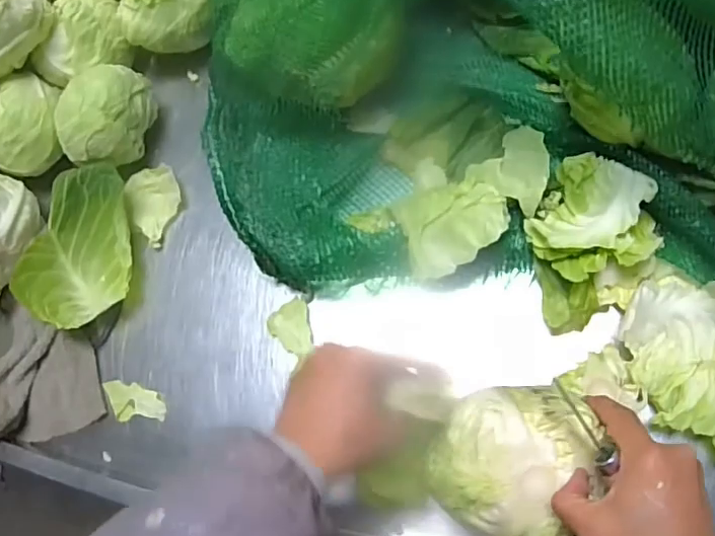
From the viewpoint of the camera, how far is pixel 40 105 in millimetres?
578

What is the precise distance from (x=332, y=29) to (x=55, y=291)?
0.352 m

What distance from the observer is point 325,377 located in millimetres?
359

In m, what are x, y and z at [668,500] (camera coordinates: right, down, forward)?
(0.171, 0.125, 0.295)

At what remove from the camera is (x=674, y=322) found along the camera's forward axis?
463 millimetres

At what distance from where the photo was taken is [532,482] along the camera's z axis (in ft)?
1.151

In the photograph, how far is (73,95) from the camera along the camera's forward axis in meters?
0.542

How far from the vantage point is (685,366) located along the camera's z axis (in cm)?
44.7

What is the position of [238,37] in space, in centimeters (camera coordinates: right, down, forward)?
(-10.2, -19.7, 50.1)

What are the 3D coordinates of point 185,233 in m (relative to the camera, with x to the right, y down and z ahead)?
(-0.166, -0.036, 0.588)

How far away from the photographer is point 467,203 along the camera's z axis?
0.490 m

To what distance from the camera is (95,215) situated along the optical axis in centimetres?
58.1

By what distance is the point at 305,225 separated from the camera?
1.617 ft
